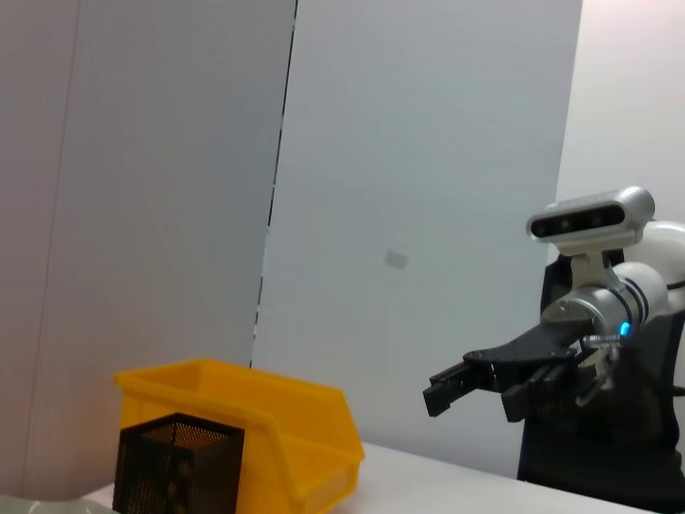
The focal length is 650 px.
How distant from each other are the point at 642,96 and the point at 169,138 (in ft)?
7.17

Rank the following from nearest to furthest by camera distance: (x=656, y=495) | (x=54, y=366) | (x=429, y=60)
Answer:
1. (x=54, y=366)
2. (x=429, y=60)
3. (x=656, y=495)

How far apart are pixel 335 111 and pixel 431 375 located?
39.9 cm

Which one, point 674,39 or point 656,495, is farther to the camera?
point 674,39

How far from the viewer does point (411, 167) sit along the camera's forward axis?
915 millimetres

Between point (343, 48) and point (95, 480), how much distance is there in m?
0.65

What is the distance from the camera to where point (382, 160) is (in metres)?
0.93

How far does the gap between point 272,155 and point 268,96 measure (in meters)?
0.08

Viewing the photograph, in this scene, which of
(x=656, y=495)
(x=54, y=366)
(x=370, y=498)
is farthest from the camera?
(x=656, y=495)

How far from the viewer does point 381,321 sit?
92.7 centimetres

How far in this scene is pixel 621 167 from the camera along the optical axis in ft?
8.08

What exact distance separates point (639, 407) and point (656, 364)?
5.93 inches

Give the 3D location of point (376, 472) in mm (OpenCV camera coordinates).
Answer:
(49, 258, 793)

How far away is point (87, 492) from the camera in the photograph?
68.8cm

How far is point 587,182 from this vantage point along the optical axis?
2.50 meters

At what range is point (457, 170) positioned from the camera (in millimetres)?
899

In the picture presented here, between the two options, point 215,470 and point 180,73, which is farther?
point 180,73

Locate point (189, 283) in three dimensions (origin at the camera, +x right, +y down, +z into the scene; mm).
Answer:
(-180, 29, 807)

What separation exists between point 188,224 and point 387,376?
1.163 feet

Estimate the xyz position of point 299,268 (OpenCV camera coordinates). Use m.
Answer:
(-0.054, 0.012, 0.957)

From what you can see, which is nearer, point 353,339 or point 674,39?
point 353,339

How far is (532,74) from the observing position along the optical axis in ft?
2.87

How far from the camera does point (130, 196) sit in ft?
2.26
